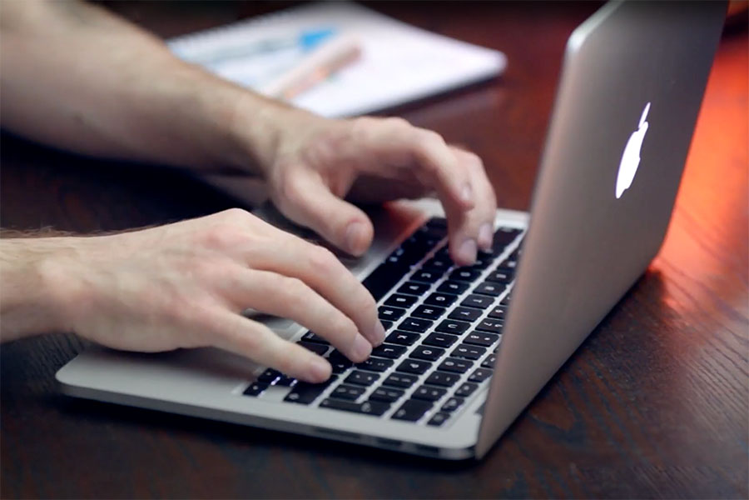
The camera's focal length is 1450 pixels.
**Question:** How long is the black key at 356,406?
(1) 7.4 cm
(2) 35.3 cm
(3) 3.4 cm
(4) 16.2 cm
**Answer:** (3)

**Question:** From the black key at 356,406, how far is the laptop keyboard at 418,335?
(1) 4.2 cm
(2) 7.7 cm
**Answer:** (2)

